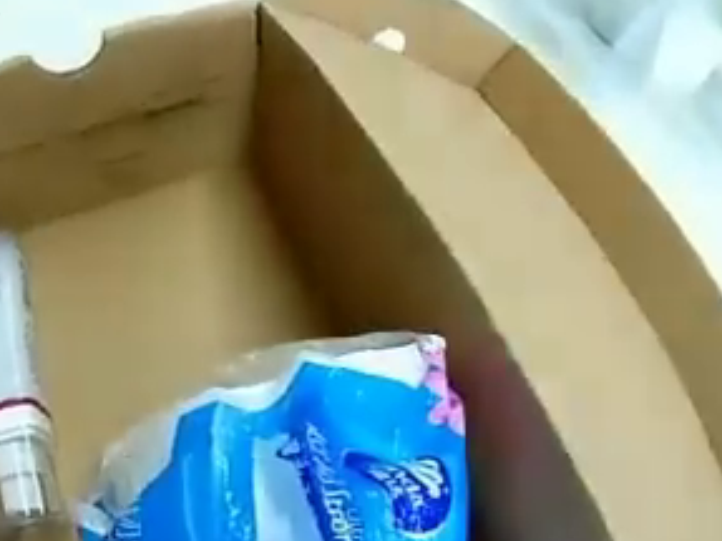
Query: Distance of the open shoe box at (486, 320) from camera < 0.07m? Write 1 for yes and 0 for no.
Result: 0
Query: Distance of the surface at (71, 464) from camera < 0.3m? Write 1 for yes and 0 for no.
Result: 1
Query: Distance of the surface at (96, 205) from camera < 0.4m? Write 1 for yes and 0 for no.
Result: 1
Query: Distance of the surface at (617, 187) from camera < 0.55m? Write 1 for yes and 0 for no.
Result: 1
Query: Distance of the surface at (564, 318) from camera < 0.1m? Write 1 for yes and 0 for no.
Result: 0
Query: Distance of the surface at (194, 94) from camera < 0.51m? Write 1 for yes and 0 for no.
Result: 1
